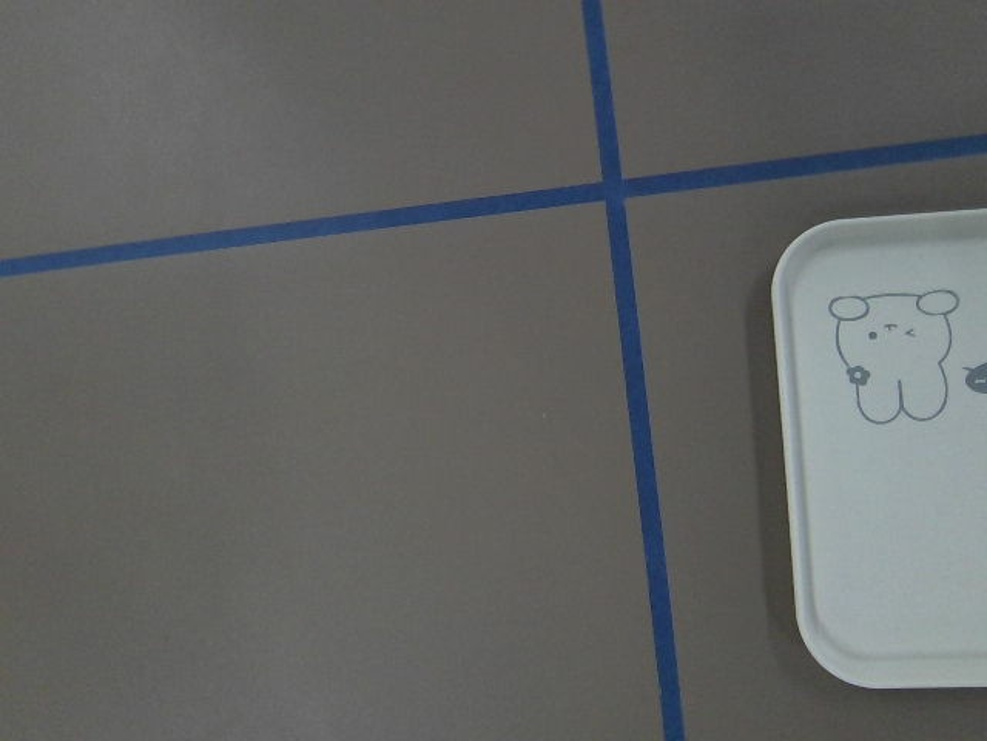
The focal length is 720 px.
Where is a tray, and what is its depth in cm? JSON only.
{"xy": [879, 300], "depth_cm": 34.9}
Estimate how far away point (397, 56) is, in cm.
38.5
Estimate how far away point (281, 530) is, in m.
0.38
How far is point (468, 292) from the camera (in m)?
0.37
